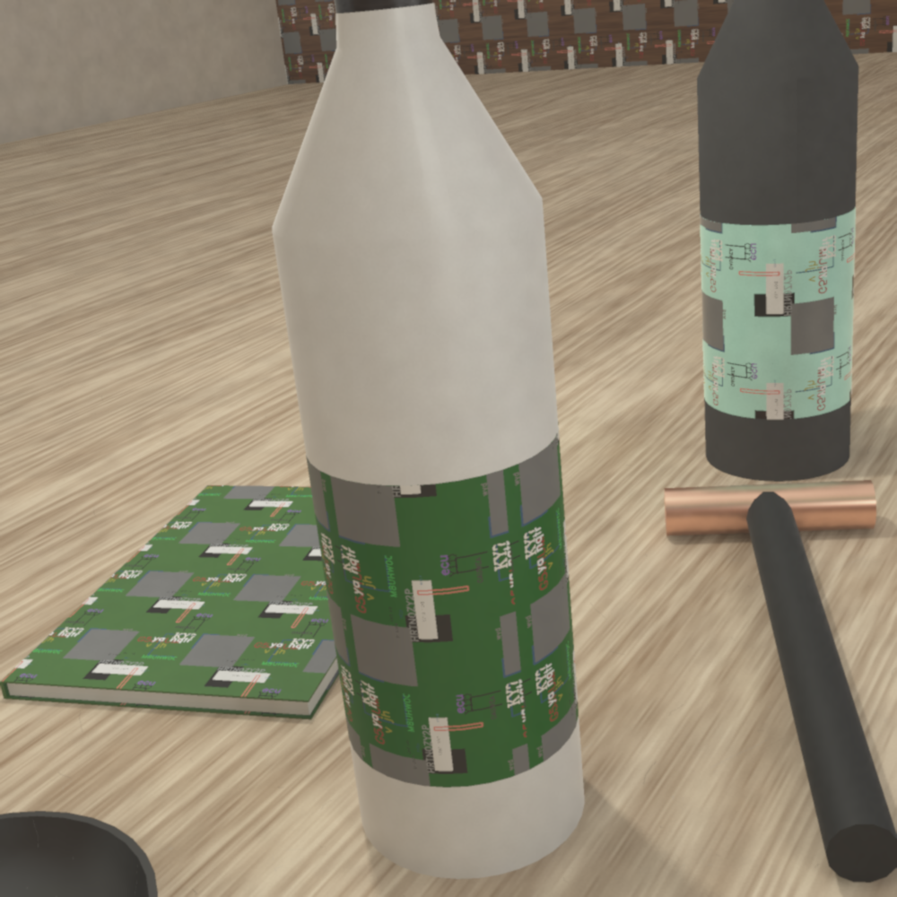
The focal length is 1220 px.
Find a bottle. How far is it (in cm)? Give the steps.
Pixel: (433, 452)
Edge pixels: (305, 446), (558, 428)
Apparent span = √((558 − 305)² + (446 − 428)²) = 254 px
True span ≈ 8.4 cm
Distance = focal length × true span ÷ apparent span = 1220 × 8.4 ÷ 254 = 40.3 cm
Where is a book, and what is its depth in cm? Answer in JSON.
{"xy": [202, 617], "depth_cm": 62.4}
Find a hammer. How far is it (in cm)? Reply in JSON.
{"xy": [807, 650], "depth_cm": 51.1}
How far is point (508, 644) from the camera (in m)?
0.41
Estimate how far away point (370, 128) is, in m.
0.36
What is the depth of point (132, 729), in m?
0.55
